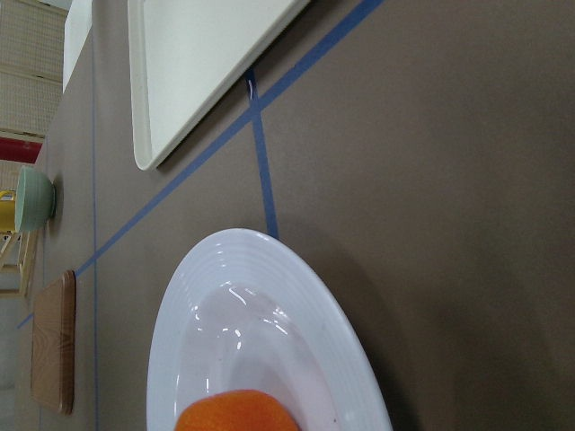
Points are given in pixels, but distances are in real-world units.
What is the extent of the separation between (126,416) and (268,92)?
0.375 meters

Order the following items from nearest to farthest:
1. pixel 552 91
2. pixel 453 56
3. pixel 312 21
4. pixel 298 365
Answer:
pixel 552 91
pixel 453 56
pixel 298 365
pixel 312 21

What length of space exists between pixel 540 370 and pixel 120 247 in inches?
17.86

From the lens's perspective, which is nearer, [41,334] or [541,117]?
[541,117]

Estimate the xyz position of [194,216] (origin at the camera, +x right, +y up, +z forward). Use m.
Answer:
(-0.078, -0.002, 0.344)

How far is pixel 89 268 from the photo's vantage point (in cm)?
59.8

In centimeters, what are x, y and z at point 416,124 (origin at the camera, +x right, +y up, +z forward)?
(5.6, 3.9, 18.1)

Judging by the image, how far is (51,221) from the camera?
0.858 m

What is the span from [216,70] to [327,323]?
0.768 feet

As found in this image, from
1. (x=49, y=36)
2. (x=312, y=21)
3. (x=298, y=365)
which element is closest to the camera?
(x=298, y=365)

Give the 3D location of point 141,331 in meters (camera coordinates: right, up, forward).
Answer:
(-0.149, -0.119, 0.422)

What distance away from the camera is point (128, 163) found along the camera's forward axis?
0.487 metres

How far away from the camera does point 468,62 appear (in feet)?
0.536

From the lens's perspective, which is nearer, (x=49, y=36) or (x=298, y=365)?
(x=298, y=365)

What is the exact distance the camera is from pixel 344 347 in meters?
0.155

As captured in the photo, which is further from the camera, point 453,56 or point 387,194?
point 387,194

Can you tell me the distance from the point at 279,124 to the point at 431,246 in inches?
5.07

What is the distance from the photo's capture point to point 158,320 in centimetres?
29.0

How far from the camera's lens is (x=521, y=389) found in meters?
0.140

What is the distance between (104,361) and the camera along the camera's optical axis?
514 mm

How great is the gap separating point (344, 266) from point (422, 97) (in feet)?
0.285

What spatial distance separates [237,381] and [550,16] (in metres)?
0.237

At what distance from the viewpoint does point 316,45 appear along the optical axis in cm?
23.5
